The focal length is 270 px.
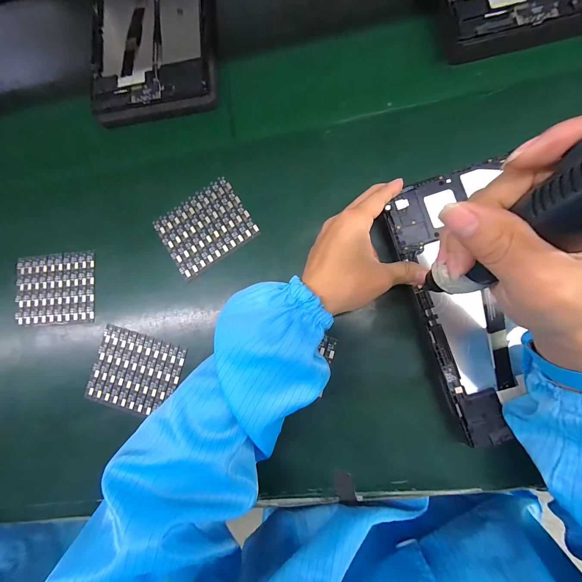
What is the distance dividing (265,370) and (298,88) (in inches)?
12.82

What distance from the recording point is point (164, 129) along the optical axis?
1.058 ft

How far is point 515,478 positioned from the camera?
0.238 meters

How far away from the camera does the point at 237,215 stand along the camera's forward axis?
0.301m

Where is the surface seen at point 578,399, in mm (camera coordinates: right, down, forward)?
(184, 70, 173)

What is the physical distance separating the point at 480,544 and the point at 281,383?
20.9cm

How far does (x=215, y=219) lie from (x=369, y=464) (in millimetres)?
303

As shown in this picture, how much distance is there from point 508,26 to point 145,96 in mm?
395

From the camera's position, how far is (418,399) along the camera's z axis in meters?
0.266

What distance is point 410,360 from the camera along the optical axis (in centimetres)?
27.4

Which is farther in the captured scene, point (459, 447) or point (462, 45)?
point (462, 45)

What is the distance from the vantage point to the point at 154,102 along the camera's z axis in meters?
0.319

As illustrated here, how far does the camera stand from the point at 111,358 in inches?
11.72

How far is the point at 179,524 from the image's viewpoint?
0.193 metres

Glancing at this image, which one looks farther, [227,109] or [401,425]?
[227,109]

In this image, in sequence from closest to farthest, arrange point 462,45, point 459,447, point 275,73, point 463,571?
point 463,571
point 459,447
point 462,45
point 275,73

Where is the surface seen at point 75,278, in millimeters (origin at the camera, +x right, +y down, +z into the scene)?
(-248, -15, 311)

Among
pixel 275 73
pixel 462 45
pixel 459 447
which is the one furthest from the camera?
pixel 275 73

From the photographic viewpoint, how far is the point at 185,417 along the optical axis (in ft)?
0.678

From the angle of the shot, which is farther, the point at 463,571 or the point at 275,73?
the point at 275,73

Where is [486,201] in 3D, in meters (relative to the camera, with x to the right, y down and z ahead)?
(0.095, -0.044, 0.132)

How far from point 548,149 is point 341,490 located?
301 millimetres

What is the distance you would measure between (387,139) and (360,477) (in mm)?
350
